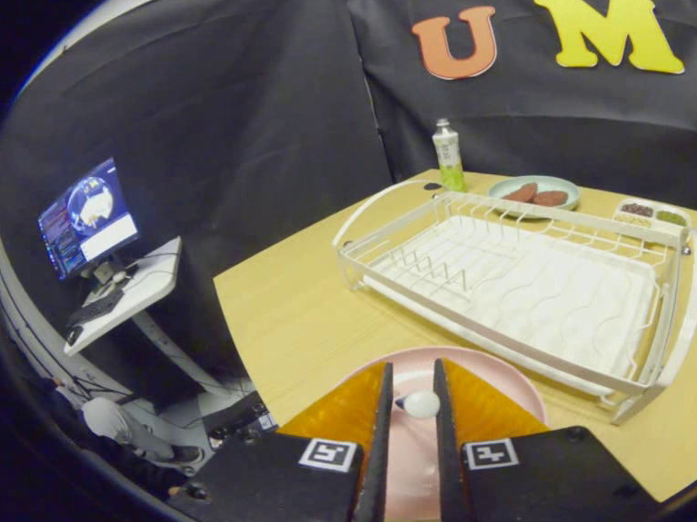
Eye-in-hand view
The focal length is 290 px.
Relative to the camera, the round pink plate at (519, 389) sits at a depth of 18 cm.
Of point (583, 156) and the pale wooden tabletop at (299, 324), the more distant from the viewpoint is point (583, 156).
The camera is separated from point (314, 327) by 36 cm.
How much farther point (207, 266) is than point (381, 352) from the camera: 62 cm.
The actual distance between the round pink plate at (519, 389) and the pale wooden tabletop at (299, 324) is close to 28 cm.
